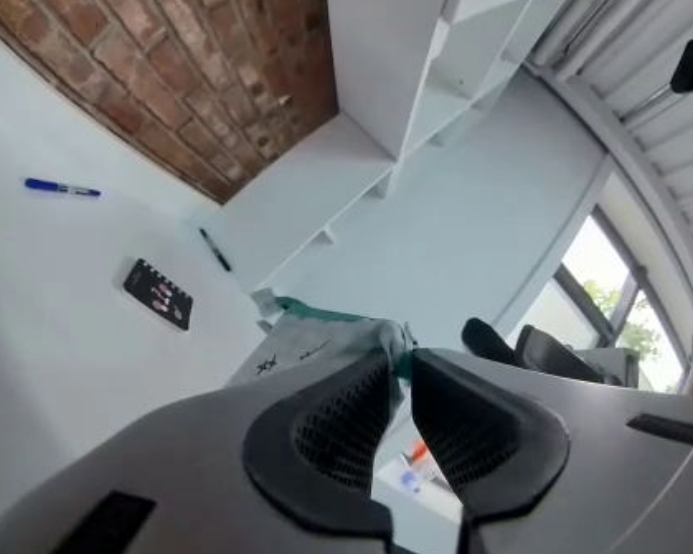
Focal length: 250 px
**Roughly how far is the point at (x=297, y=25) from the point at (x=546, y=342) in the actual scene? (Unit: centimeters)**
67.0

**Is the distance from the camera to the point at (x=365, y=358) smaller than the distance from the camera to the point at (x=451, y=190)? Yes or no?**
yes

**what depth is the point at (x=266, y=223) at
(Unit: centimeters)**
62.4

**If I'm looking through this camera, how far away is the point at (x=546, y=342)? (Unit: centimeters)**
13.6

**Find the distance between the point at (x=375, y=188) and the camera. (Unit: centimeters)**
88.1

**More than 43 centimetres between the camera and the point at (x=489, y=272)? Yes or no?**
yes

